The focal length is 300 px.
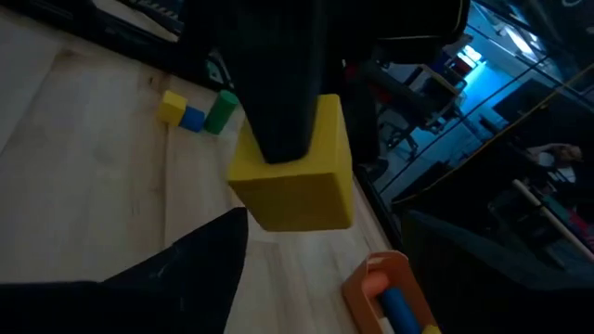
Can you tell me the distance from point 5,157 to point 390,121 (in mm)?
3782

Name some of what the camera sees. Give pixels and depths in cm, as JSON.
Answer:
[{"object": "yellow cube", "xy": [297, 176], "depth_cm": 7.6}]

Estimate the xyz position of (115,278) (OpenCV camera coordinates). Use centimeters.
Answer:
(-3.8, 2.2, 6.1)

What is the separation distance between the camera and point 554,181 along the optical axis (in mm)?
2412

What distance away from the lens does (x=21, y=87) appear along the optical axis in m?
0.32

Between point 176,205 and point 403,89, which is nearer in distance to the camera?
point 176,205

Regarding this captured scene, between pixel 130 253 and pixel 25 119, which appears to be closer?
pixel 130 253

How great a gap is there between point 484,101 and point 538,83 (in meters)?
0.49

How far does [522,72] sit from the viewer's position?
10.352 ft

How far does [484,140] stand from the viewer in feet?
10.19

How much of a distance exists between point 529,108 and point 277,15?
12.264 feet

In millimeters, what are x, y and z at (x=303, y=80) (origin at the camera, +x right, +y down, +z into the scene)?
(1, -24, 81)

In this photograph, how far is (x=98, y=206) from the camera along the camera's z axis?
0.923ft

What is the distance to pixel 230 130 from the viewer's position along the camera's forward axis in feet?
1.63

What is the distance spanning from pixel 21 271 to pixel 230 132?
32.3cm

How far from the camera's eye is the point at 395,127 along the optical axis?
3660 mm

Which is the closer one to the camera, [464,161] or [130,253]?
[130,253]

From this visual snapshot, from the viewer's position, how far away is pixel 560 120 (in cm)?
264.0
